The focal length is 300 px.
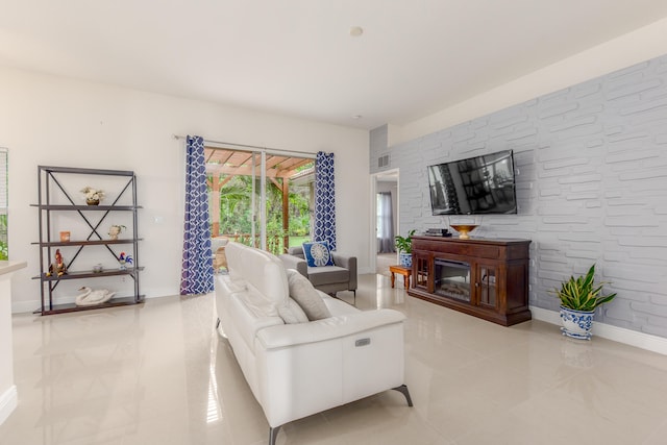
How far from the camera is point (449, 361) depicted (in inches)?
96.1

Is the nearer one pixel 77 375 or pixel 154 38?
pixel 77 375

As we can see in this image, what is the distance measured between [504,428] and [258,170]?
187 inches

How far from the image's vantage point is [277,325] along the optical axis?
161 cm

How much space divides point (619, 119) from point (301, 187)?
4.53 m

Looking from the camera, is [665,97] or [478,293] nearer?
[665,97]

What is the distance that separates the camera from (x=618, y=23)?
2.83m

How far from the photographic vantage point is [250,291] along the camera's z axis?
210 centimetres

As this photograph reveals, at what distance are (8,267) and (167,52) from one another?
8.75 ft

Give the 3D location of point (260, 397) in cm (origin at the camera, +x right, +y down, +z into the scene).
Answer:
(-40, 95, 160)

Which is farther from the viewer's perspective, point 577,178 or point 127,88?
point 127,88

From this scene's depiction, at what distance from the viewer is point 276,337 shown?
58.1 inches

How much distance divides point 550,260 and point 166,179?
208 inches

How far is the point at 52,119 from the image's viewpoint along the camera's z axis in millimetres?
3916

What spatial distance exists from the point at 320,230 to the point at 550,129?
149 inches

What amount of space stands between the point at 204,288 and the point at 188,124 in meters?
2.58

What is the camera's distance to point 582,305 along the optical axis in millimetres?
2852

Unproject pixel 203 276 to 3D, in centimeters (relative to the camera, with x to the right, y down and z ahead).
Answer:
(-202, 85, 462)

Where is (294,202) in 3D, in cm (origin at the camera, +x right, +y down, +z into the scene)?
(-76, -39, 577)

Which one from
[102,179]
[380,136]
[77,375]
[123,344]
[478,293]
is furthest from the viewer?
[380,136]

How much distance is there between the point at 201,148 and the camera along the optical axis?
181 inches

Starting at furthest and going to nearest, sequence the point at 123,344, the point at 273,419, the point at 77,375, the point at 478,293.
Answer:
the point at 478,293 > the point at 123,344 > the point at 77,375 > the point at 273,419

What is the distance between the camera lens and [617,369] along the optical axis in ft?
7.57
